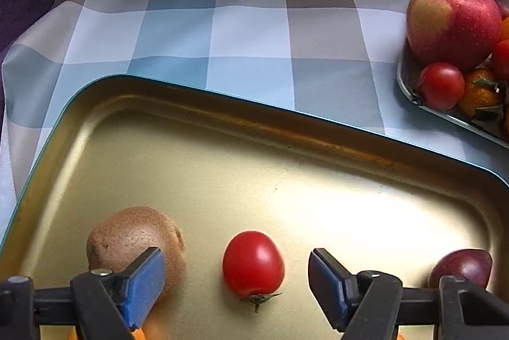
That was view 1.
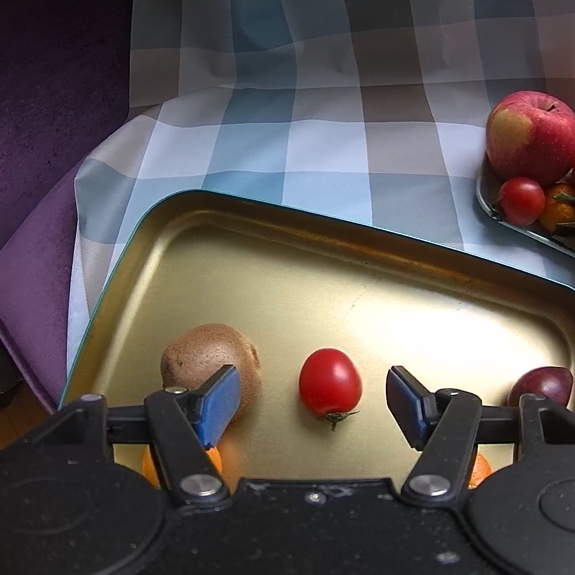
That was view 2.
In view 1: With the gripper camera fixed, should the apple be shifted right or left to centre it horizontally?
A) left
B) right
A) left
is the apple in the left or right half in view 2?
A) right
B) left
A) right
